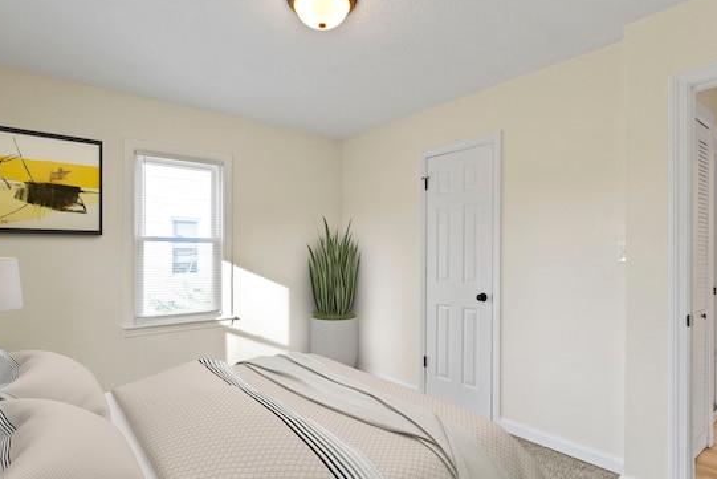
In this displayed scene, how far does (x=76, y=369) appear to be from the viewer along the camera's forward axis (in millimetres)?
1647

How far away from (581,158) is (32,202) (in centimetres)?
367

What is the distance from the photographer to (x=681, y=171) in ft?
6.87

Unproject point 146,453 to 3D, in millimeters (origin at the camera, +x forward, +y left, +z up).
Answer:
(1334, 702, -707)

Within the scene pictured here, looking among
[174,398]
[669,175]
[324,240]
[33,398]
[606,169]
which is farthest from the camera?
[324,240]

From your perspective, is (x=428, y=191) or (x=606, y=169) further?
(x=428, y=191)

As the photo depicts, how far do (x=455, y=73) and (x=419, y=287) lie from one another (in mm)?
1743

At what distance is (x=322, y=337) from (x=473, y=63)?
2.67 meters

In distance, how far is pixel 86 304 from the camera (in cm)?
302

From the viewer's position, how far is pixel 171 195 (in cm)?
348

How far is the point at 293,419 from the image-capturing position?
1364 millimetres

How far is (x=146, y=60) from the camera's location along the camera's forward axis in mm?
2676

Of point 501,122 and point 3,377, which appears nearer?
point 3,377

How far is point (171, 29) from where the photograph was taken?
7.60 ft

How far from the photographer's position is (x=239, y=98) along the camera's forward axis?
3354mm

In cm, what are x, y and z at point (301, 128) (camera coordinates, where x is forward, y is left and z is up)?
(414, 57, 110)

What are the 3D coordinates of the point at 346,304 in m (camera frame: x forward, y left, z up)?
(4.17, 0.12, -0.66)

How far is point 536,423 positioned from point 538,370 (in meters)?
0.37

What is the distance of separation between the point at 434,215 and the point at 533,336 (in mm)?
1260

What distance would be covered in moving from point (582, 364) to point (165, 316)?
3110mm

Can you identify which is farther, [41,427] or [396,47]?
[396,47]

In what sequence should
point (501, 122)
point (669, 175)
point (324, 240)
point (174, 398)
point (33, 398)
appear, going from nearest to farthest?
point (33, 398)
point (174, 398)
point (669, 175)
point (501, 122)
point (324, 240)

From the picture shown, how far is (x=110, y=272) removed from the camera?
124 inches
